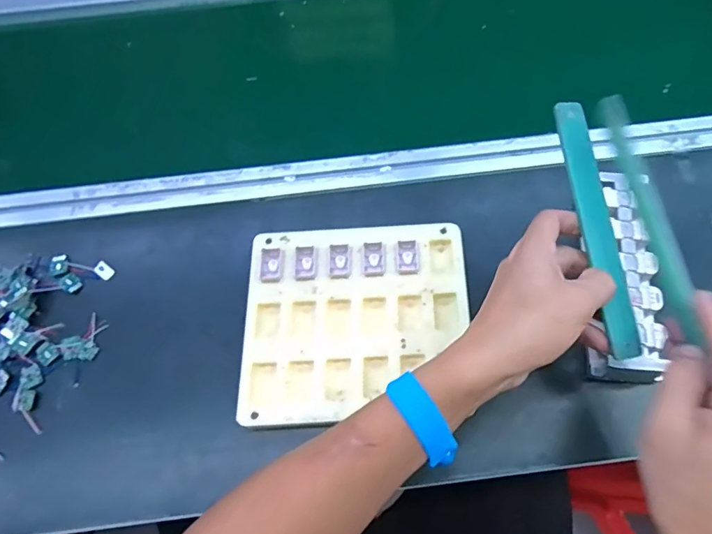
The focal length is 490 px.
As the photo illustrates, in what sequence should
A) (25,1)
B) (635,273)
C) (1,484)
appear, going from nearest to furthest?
(635,273) < (1,484) < (25,1)

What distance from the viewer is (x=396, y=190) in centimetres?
51.8

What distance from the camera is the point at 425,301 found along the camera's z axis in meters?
0.435

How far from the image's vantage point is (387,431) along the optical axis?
11.63 inches

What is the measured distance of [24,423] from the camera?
1.520ft

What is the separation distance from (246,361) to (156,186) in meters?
0.244

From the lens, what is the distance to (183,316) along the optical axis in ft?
1.652

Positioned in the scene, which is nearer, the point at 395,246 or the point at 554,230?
the point at 554,230

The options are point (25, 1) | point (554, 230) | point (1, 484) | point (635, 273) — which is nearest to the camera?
point (554, 230)

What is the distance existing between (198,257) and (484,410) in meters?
0.327

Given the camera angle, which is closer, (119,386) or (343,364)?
(343,364)

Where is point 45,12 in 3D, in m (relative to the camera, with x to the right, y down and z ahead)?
(-0.433, -0.360, 0.748)

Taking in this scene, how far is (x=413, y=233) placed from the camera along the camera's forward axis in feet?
1.508

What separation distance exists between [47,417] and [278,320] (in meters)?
0.220

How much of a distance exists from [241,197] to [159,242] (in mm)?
95

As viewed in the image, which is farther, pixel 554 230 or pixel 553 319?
pixel 554 230

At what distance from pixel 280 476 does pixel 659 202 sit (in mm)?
441

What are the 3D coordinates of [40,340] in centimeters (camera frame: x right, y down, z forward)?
(-29.1, 7.0, 49.2)

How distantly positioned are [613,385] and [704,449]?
159mm

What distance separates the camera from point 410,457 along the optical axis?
0.307 m

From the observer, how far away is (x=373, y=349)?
0.423m

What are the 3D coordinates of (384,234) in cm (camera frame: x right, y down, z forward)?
(3.0, -3.1, 46.4)

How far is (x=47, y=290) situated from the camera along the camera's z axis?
510 mm
